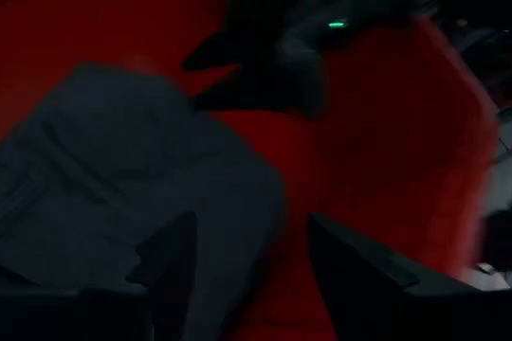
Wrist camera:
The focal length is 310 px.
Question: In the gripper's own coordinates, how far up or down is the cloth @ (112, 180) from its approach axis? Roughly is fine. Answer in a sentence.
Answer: In the gripper's own frame, the vertical correction needed to align with the cloth @ (112, 180) is 4 centimeters down.

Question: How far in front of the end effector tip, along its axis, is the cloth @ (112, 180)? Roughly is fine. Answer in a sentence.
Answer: The approach-axis offset between the TCP and the cloth @ (112, 180) is 14 centimeters.

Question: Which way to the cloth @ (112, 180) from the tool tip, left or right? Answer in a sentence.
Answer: To center on the cloth @ (112, 180), the arm must translate left.

